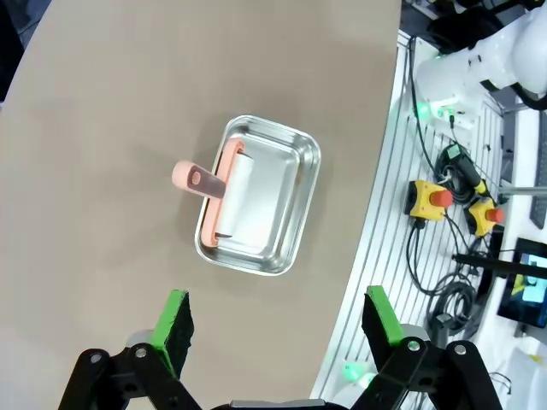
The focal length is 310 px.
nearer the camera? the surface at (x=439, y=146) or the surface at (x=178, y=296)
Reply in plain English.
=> The surface at (x=178, y=296), it seems.
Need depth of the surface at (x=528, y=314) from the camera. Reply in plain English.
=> Approximately 26 inches.
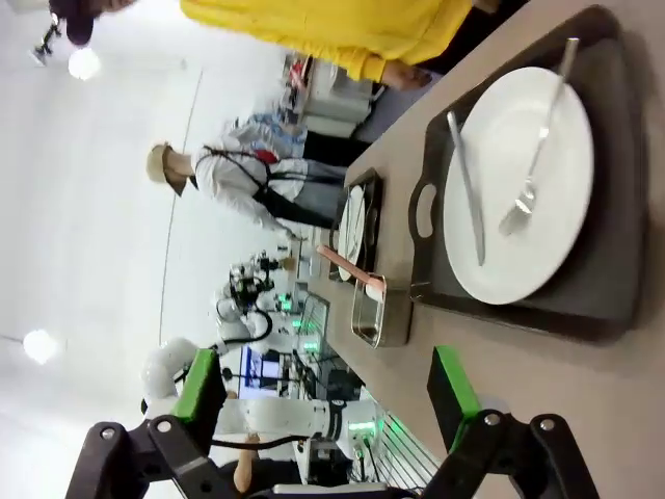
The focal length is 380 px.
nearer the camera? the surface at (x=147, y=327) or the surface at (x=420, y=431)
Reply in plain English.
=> The surface at (x=420, y=431), it seems.
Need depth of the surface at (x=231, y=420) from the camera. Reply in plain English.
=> Approximately 38 inches.
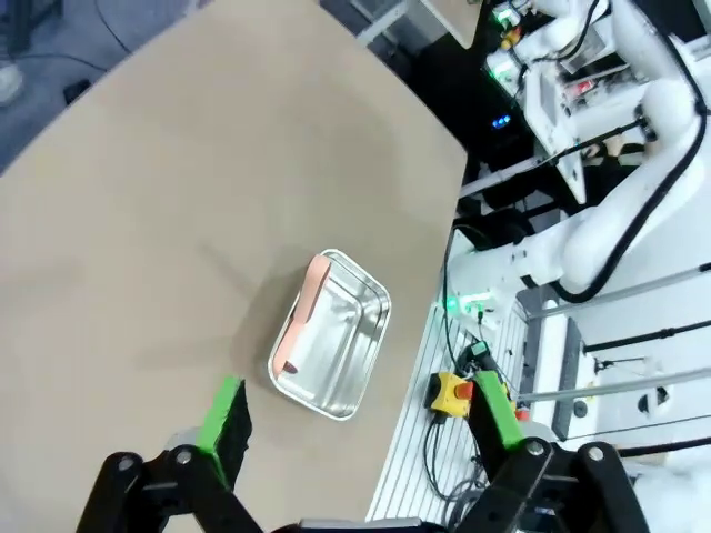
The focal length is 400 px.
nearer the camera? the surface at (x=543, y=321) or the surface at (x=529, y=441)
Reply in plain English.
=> The surface at (x=529, y=441), it seems.
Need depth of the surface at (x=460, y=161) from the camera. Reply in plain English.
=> Approximately 33 inches.
